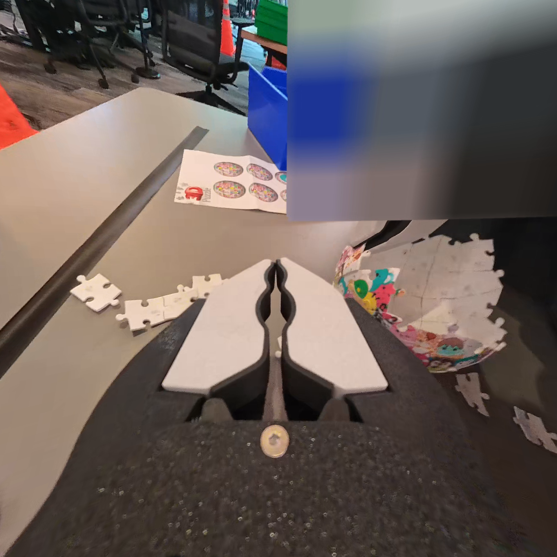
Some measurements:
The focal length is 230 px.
The point at x=473, y=540 appears at a camera distance of 3.7 cm.
Measured from the camera, the point at x=1, y=27 is 218.6 cm away.
Checking the point at x=233, y=88 against the point at x=167, y=87, the farther from the camera turns out to be the point at x=233, y=88.
Measured in 3D, the distance from the point at x=91, y=173 to the point at x=1, y=27 is 376.0 cm.
Judging by eye, the point at x=49, y=293 is 18.6 cm from the camera.
Relative to the camera, the point at x=441, y=291 sits at a depth of 22.6 cm.
The point at x=233, y=88 lies at a distance from the point at x=473, y=540 of about 375.9 cm.
